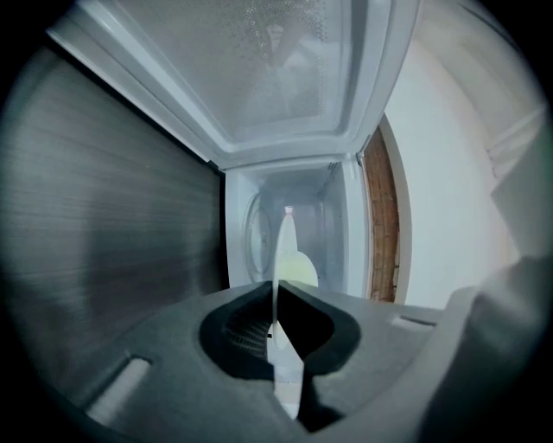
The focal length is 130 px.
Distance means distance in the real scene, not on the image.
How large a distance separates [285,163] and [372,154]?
0.737 meters

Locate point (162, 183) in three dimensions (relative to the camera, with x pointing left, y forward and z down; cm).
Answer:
(13.2, 11.8, -4.2)

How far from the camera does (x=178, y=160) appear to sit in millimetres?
138

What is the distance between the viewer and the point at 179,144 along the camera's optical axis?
0.445 feet

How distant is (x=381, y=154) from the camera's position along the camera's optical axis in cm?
59.7

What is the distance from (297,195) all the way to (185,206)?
362 mm

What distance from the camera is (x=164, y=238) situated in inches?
4.81

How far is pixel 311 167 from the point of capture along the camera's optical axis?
0.692ft

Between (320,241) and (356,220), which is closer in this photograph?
(356,220)

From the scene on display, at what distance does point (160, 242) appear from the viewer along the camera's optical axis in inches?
4.58

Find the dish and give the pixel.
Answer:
(285, 260)

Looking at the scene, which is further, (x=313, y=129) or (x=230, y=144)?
(x=230, y=144)

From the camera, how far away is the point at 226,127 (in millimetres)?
129

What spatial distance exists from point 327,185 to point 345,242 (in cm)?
17.0

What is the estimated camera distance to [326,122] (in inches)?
4.92

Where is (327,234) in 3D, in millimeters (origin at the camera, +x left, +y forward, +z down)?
(-161, 394, 46)

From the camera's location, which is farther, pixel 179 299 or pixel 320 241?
pixel 320 241

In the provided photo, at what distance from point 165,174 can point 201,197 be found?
0.226ft
